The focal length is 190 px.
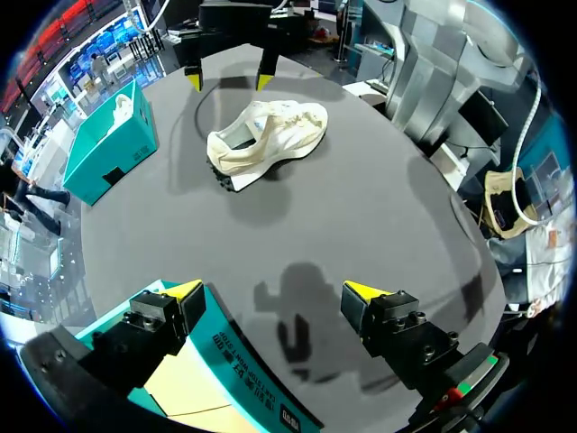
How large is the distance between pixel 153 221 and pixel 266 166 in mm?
271

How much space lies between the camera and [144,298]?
62mm

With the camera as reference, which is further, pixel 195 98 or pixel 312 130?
pixel 195 98

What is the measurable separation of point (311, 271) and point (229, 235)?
0.157 m

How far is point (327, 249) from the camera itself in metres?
0.321

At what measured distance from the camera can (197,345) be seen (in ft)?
0.496

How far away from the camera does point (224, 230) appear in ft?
1.109

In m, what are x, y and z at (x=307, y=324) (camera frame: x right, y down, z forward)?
(0.041, 0.177, 0.274)

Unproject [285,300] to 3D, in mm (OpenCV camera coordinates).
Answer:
(5, 139, 291)

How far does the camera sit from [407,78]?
1.614 ft

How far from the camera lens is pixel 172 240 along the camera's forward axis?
1.085ft

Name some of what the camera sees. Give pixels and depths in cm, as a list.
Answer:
- shoe (266, 139): 31.0 cm

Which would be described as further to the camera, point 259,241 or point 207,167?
point 207,167

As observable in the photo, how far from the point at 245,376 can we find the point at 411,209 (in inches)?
16.87

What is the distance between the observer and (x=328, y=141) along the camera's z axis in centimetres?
41.4

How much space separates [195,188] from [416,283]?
49.4 centimetres

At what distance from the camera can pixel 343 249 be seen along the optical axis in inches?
12.61

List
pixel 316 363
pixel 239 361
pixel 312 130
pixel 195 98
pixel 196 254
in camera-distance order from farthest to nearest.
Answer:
pixel 195 98, pixel 312 130, pixel 196 254, pixel 316 363, pixel 239 361
